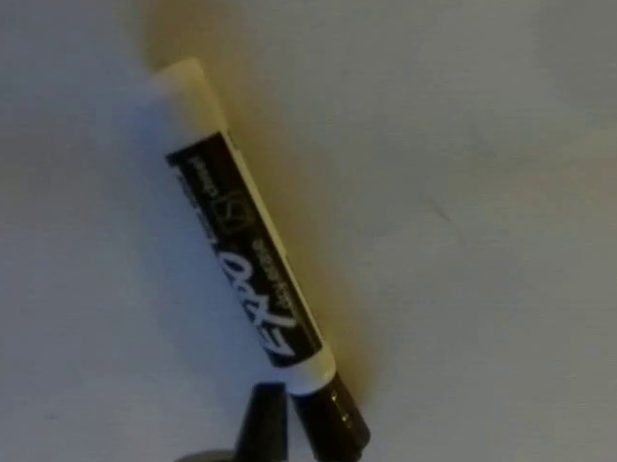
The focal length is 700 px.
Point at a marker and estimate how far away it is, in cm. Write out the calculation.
Position in the image: (202, 154)
Edge pixels: (228, 280), (284, 254)
Size in the image = √((284 - 228)² + (280 - 254)²) = 62 px
Actual size ≈ 1.6 cm
Depth = focal length × actual size / size in the image = 700 × 1.6 / 62 = 18.1 cm
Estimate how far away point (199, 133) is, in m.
0.171
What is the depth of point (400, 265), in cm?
20.4
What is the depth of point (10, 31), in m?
0.177
